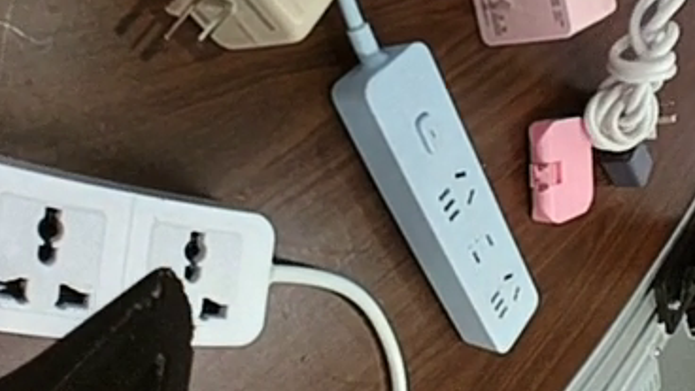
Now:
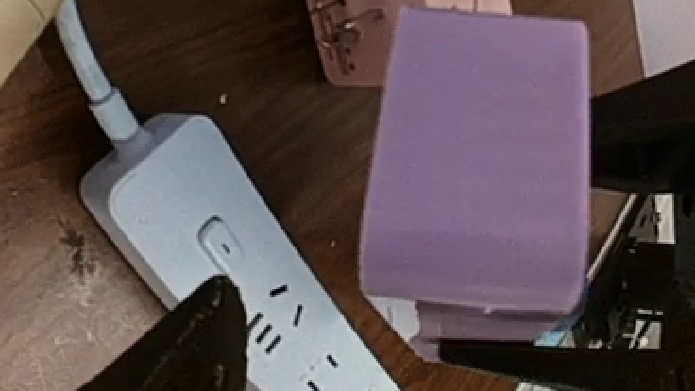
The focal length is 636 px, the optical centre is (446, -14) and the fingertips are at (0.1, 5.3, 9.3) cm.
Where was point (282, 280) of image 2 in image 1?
[463, 167]
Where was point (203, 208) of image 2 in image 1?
[418, 105]
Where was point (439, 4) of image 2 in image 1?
out of view
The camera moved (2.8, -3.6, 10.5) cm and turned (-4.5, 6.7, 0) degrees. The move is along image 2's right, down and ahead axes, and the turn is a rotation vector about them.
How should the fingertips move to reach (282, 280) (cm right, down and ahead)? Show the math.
Match in image 1: (463, 167)
Lens distortion: too large to triangulate
Depth ≈ 19.1 cm
Right of the camera ≈ -5.5 cm
Down from the camera ≈ 9.7 cm
From the fingertips = (right, down, depth) - fingertips = (-5.5, 9.7, 19.1) - (0.1, 5.3, 9.3) = (-5.6, 4.4, 9.8) cm
Would the fingertips close on that exact spot? no
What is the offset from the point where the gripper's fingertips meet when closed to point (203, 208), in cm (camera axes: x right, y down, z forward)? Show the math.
Match in image 1: (418, 105)
Lens distortion: too large to triangulate
Depth ≈ 17.1 cm
Right of the camera ≈ -7.2 cm
Down from the camera ≈ 6.6 cm
From the fingertips = (right, down, depth) - fingertips = (-7.2, 6.6, 17.1) - (0.1, 5.3, 9.3) = (-7.3, 1.3, 7.8) cm
Would the fingertips close on that exact spot? no
